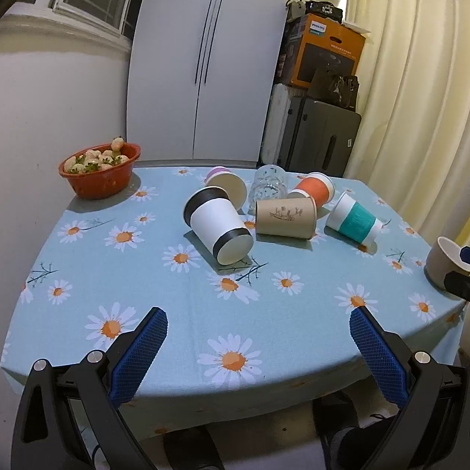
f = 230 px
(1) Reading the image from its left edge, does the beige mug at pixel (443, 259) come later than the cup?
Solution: Yes
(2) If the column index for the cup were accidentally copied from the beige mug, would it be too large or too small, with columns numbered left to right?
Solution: Too large
